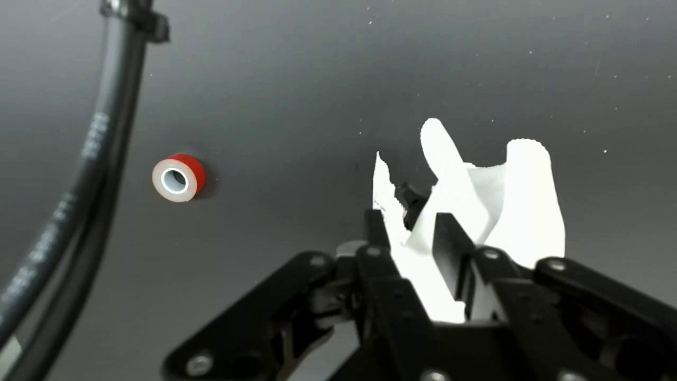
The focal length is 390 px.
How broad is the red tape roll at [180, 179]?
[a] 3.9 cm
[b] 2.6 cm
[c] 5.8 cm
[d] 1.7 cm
c
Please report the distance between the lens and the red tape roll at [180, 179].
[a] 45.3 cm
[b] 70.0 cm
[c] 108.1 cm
a
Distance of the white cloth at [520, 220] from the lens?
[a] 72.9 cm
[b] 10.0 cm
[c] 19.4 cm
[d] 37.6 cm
c
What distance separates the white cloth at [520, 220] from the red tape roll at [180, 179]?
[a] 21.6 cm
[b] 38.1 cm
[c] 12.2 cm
b
